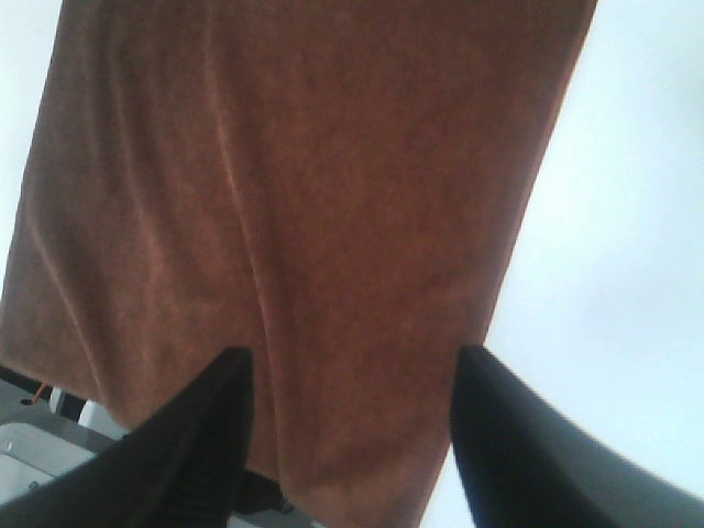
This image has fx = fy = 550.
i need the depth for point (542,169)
30.4 centimetres.

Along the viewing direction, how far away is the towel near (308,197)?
32.5 centimetres.

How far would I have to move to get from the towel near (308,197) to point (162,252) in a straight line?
9.9 centimetres.

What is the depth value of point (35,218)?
35.9 centimetres.

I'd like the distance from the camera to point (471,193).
30.9 centimetres.

